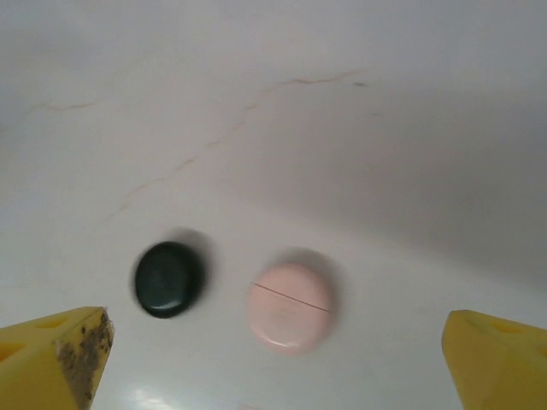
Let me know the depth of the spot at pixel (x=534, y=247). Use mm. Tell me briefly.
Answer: The distance between the lens and the spot at pixel (x=534, y=247) is 169 mm.
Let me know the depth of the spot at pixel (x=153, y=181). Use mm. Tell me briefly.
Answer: The distance between the lens and the spot at pixel (x=153, y=181) is 253 mm.
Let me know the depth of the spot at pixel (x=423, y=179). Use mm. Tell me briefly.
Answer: The distance between the lens and the spot at pixel (x=423, y=179) is 193 mm.
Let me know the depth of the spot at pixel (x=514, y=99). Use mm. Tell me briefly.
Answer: The distance between the lens and the spot at pixel (x=514, y=99) is 188 mm.
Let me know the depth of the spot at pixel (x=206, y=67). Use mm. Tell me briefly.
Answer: The distance between the lens and the spot at pixel (x=206, y=67) is 262 mm.
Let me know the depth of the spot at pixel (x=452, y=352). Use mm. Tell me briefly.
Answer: The distance between the lens and the spot at pixel (x=452, y=352) is 89 mm.
